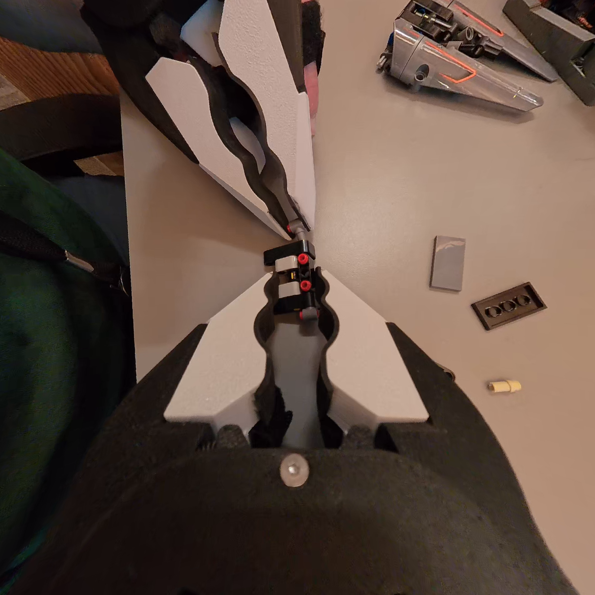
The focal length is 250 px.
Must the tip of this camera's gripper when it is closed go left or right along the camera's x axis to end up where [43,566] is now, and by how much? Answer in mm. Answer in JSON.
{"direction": "left", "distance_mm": 42}

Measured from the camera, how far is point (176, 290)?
0.17 meters

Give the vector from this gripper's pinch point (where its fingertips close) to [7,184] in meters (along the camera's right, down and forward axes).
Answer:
(-0.183, -0.056, 0.005)

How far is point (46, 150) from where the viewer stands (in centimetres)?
29.2

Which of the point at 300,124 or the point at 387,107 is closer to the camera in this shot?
the point at 300,124

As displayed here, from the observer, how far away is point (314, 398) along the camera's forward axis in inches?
5.43

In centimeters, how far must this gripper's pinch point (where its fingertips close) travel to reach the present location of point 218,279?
5.3

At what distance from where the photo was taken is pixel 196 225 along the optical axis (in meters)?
0.17

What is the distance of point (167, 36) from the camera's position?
11.0 centimetres

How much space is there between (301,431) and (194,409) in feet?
0.29

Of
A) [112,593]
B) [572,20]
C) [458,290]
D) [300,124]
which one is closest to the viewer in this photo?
[112,593]

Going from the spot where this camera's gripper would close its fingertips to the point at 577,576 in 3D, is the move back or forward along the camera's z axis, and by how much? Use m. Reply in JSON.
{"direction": "back", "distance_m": 0.046}

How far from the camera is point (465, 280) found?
0.14 m

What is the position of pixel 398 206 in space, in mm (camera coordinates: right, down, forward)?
(64, -58, 159)

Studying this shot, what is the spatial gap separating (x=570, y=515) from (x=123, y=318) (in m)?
0.28

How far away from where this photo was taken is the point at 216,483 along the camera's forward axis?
1.87 inches

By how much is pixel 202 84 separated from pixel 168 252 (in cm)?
10.0

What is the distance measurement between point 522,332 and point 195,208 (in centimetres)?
21.5

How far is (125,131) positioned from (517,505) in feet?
0.98

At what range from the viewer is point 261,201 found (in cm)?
13.7

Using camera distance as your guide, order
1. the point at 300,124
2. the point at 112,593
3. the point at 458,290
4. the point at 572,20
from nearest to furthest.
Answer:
the point at 112,593 → the point at 300,124 → the point at 458,290 → the point at 572,20

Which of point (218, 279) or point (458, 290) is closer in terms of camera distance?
point (458, 290)

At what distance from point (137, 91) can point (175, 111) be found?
0.066ft

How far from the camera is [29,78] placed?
0.43 m

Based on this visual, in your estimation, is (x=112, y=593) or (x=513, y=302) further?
(x=513, y=302)

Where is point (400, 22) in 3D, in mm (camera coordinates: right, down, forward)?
(68, -181, 165)

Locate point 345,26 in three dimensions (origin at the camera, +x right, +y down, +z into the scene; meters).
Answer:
(0.039, -0.218, 0.201)
